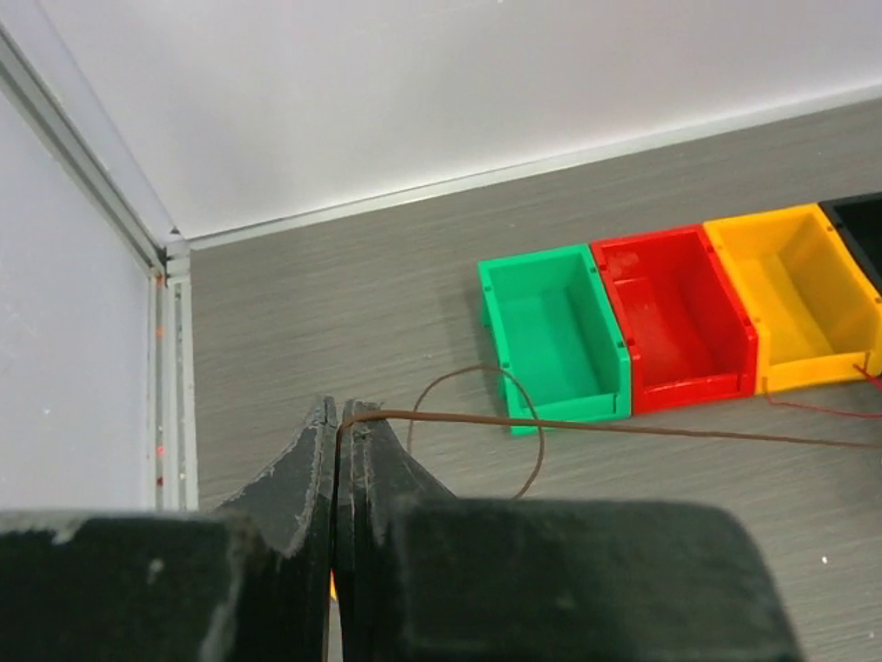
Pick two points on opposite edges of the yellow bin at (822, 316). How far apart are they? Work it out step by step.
Real size ≈ 18.4 cm
Opposite edges: (779, 210), (832, 381)
Size in the image = √((832 − 779)² + (381 − 210)²) = 179 px
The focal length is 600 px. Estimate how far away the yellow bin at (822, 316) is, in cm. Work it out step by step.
Distance from the camera = focal length × real size ÷ size in the image = 600 × 18.4 ÷ 179 = 61.7 cm
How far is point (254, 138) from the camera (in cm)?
71.3
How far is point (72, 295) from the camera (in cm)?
61.8
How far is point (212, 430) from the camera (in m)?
0.687
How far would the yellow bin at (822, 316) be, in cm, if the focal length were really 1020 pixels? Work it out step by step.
Distance from the camera = focal length × real size ÷ size in the image = 1020 × 18.4 ÷ 179 = 104.8 cm
